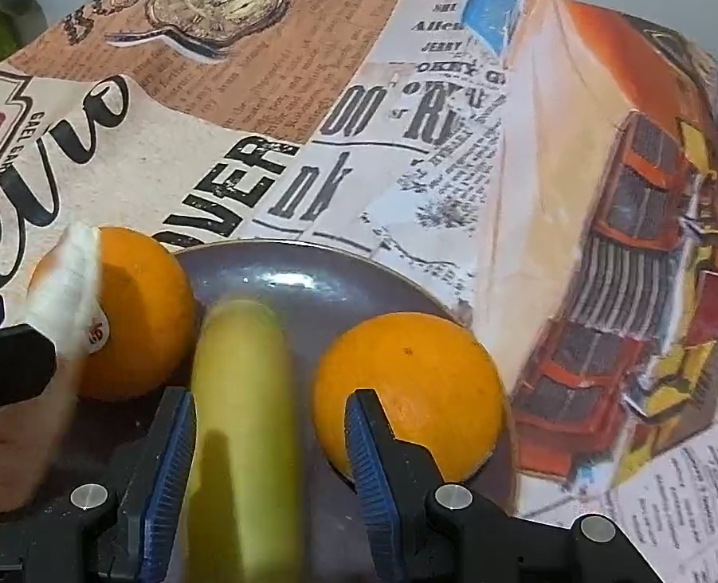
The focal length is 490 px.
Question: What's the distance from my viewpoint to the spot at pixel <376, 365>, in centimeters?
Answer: 15.1 cm

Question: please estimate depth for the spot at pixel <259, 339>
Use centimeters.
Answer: 16.6 cm

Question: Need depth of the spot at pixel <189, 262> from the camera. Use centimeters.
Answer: 21.2 cm

